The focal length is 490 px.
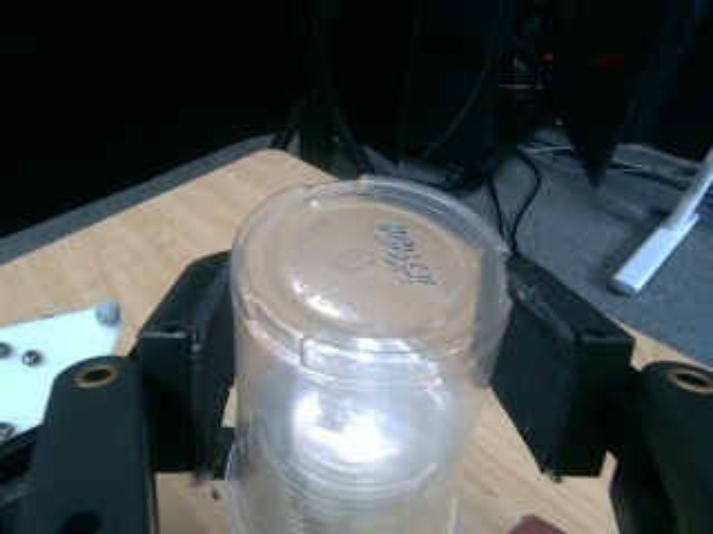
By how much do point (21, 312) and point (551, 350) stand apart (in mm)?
412

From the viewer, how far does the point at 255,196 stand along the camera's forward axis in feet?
1.664

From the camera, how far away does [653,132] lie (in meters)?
1.920

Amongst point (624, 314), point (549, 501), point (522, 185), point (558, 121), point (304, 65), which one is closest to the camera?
point (549, 501)

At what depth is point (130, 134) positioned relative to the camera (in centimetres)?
121.9

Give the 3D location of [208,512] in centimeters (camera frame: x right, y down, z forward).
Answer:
(-8.3, 13.8, 26.3)

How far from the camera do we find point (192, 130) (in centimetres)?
134.9

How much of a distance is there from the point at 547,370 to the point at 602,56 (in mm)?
1803

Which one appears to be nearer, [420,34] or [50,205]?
[50,205]

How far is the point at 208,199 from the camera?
0.497 meters

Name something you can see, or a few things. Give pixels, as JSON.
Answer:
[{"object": "cup", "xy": [364, 301]}]

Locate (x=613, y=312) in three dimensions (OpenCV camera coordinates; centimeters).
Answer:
(65.0, 11.6, 129.4)

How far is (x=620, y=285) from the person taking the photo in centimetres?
133.9

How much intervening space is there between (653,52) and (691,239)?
1.923 feet

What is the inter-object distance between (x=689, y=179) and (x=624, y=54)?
0.609 m

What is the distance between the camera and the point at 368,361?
0.242ft

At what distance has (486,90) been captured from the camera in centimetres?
142.9

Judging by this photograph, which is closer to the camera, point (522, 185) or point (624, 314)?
point (624, 314)
